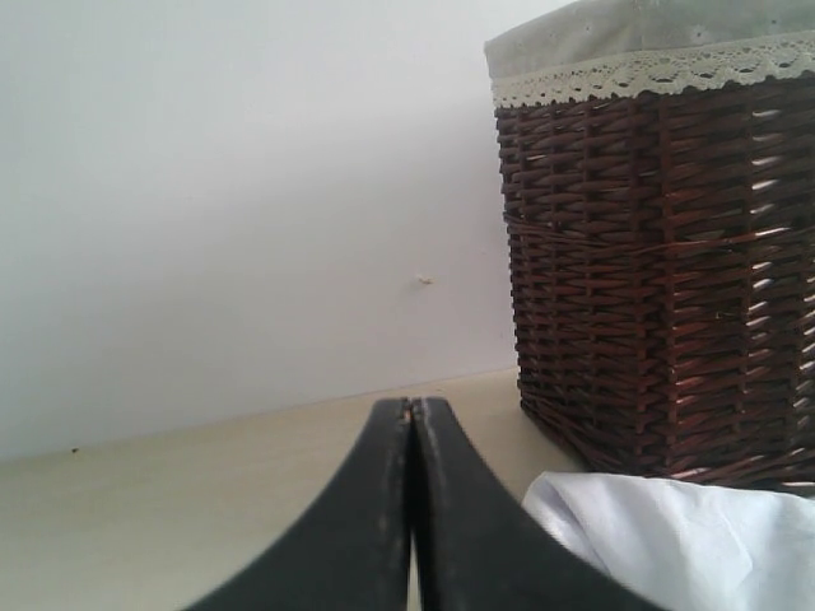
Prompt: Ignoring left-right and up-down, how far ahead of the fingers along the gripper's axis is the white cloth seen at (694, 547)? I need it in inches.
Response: 6.6

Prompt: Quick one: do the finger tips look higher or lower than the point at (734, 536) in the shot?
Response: higher

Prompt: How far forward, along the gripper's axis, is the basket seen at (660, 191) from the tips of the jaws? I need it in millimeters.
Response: 288

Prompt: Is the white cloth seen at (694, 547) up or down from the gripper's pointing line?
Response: down

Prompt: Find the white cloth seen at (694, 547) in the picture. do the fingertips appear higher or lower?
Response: higher

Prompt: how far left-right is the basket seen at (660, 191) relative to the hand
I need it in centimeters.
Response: right 15.8

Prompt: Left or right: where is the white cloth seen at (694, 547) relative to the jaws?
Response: right

